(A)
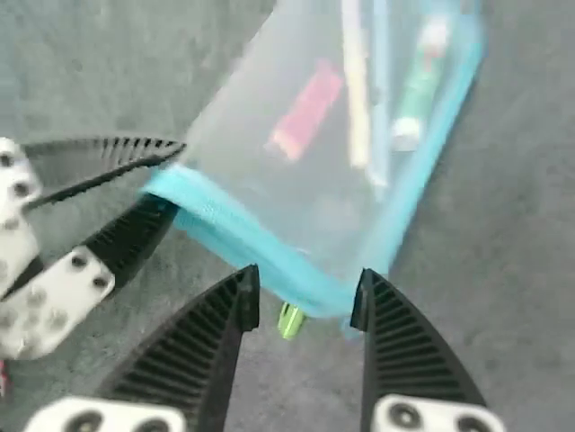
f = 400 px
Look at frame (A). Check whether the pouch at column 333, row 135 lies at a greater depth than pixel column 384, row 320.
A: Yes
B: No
A
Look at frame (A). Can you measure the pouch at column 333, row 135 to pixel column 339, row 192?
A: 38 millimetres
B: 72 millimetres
A
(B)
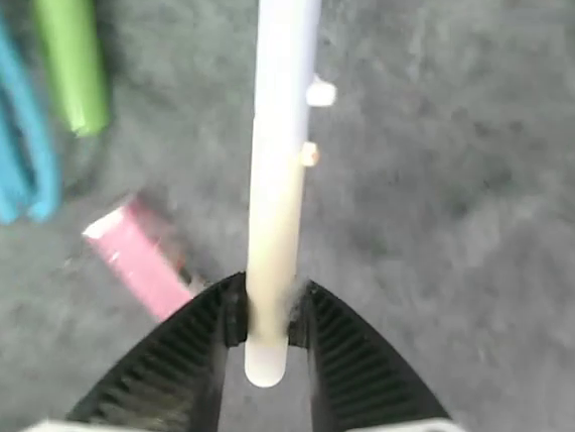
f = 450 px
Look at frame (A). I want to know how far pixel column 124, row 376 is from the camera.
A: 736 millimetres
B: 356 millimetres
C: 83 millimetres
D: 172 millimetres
C
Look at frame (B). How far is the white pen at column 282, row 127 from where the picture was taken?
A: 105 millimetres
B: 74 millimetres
A
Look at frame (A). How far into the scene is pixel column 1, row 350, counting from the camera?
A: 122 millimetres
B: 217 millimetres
A
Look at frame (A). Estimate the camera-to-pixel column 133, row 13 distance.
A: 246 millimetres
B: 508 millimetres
A
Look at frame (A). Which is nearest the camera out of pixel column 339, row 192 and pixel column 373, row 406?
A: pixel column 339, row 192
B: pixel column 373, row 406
B
